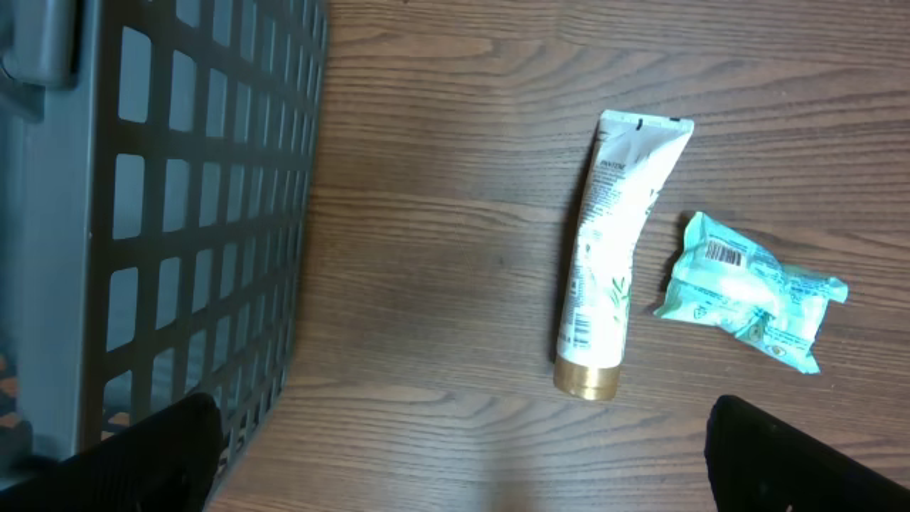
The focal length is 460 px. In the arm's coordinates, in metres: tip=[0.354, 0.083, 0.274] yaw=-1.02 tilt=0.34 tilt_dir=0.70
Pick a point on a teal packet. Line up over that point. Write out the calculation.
Teal packet: at (744, 293)
Spot straight below the gripper: (474, 259)
Offset right in the image: about 0.191 m
Offset up in the image: about -0.016 m
Image right, in the arm's axes = (cos(yaw), sin(yaw)) = (cos(-1.02), sin(-1.02)) = (0.523, -0.852)
Image up, in the arm's axes = (-sin(yaw), cos(yaw)) = (0.852, 0.523)
Move = offset right * image right + offset up * image up = 0.191 * (0.523, -0.852) + (-0.016) * (0.852, 0.523) = (0.086, -0.171) m
Target = tip + move = (0.354, 0.083) + (0.086, -0.171) = (0.440, -0.088) m
Length of the move = sqrt(0.086^2 + (-0.171)^2) = 0.191 m
Lined up already (within 0.02 m)? 0.191 >= 0.02, so no
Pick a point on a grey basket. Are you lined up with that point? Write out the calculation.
Grey basket: at (157, 179)
Spot straight below the gripper: (474, 259)
Offset right in the image: about -0.103 m
Offset up in the image: about 0.052 m
Image right, in the arm's axes = (cos(yaw), sin(yaw)) = (cos(-1.02), sin(-1.02)) = (0.523, -0.852)
Image up, in the arm's axes = (-sin(yaw), cos(yaw)) = (0.852, 0.523)
Move = offset right * image right + offset up * image up = -0.103 * (0.523, -0.852) + 0.052 * (0.852, 0.523) = (-0.010, 0.115) m
Target = tip + move = (0.354, 0.083) + (-0.010, 0.115) = (0.344, 0.198) m
Length of the move = sqrt((-0.010)^2 + 0.115^2) = 0.115 m
Lined up (within 0.02 m)? 0.115 >= 0.02, so no
